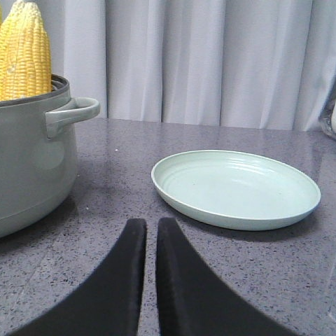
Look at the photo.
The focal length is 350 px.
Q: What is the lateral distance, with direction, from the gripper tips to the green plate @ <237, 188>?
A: The lateral offset of the green plate @ <237, 188> from the gripper fingertips is 11.2 cm to the right.
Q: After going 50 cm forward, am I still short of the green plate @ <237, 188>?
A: no
